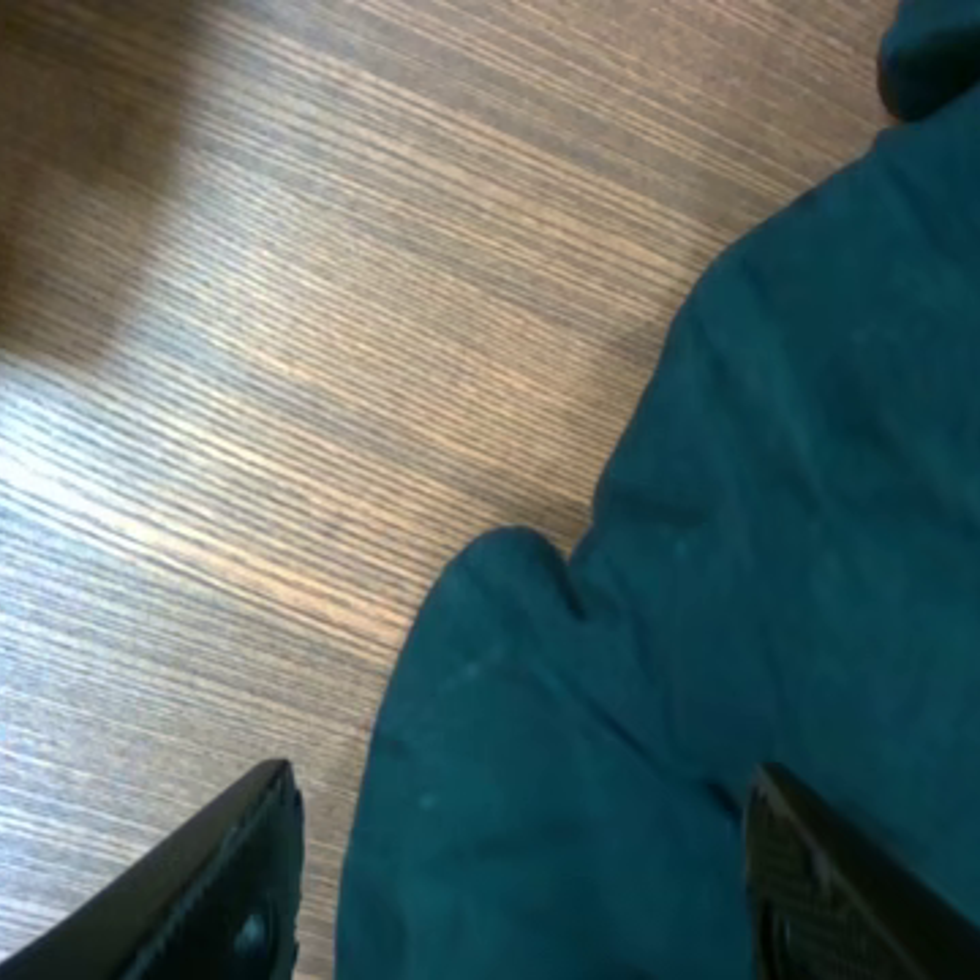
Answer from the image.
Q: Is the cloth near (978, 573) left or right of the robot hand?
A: Right, as far as I can tell.
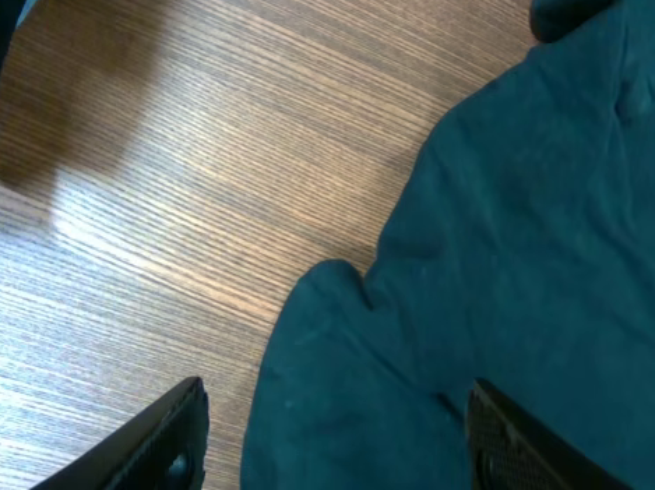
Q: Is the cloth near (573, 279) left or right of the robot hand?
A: Right, as far as I can tell.
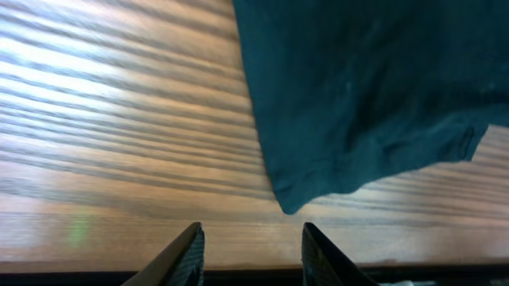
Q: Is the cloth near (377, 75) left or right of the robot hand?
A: Right, as far as I can tell.
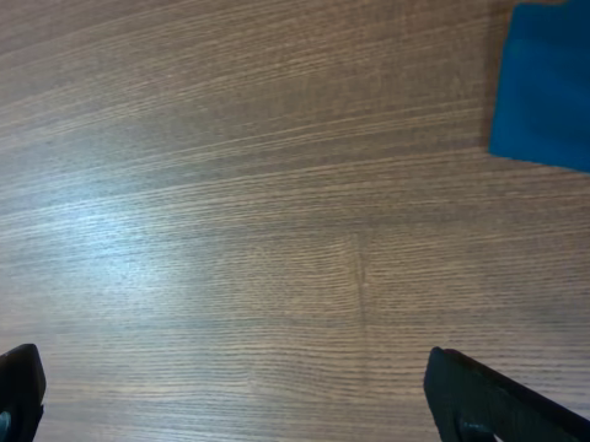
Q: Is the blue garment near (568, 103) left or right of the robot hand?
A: Right, as far as I can tell.
